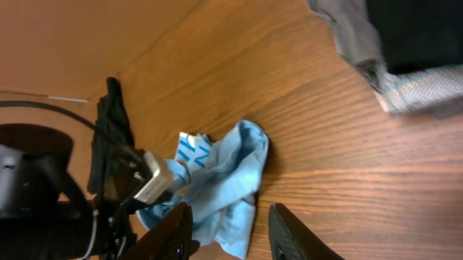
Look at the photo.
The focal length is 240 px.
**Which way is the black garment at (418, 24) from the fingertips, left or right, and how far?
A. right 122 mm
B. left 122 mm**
A. right 122 mm

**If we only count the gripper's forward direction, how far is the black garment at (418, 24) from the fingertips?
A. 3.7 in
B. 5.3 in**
A. 3.7 in

